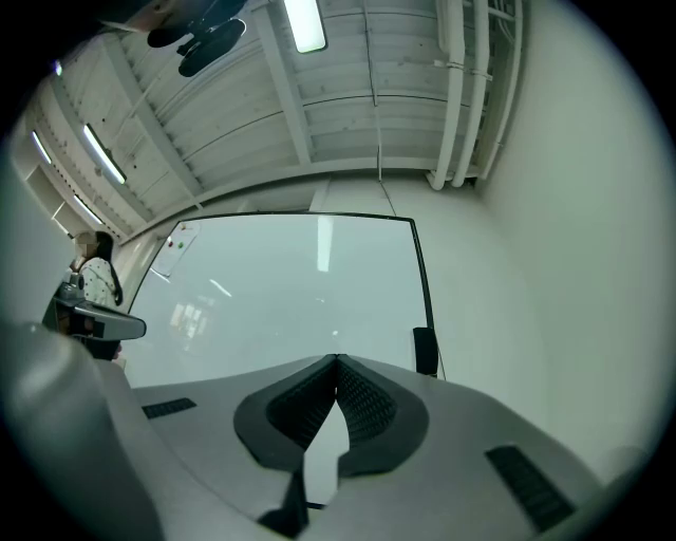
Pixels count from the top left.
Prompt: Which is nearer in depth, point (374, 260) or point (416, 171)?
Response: Looks like point (374, 260).

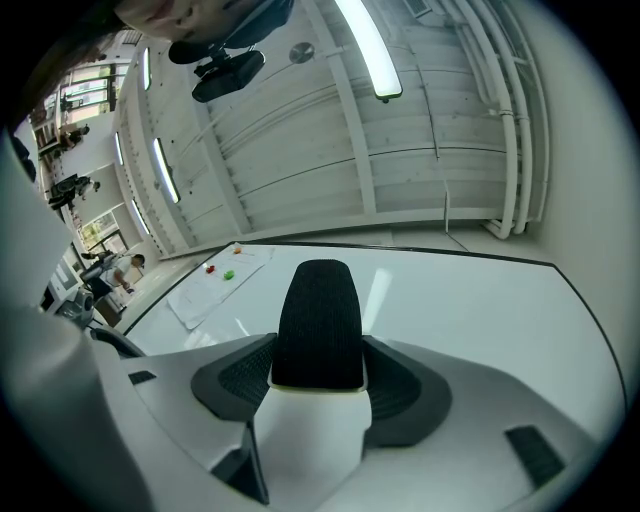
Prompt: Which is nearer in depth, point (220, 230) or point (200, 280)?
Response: Looks like point (200, 280).

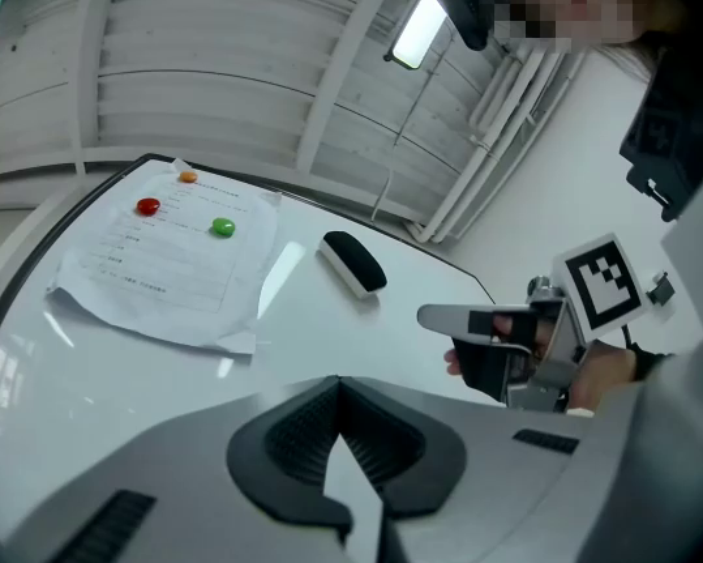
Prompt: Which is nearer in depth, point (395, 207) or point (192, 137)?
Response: Looks like point (192, 137).

